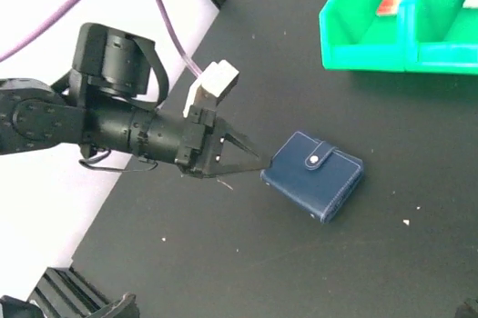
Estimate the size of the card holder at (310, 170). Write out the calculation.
Physical size ≈ 7.7 cm
Edges: (293, 200), (333, 145)
Size in the image = √((333 - 293)² + (200 - 145)²) = 68 px
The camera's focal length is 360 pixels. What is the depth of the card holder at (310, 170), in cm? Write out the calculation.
Distance from the camera = focal length × physical size / size in the image = 360 × 7.7 / 68 = 40.8 cm
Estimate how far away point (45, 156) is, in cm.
68.5
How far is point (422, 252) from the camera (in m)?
0.322
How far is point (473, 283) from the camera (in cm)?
28.7
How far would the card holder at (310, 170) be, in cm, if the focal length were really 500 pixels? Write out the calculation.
Distance from the camera = focal length × physical size / size in the image = 500 × 7.7 / 68 = 56.6 cm
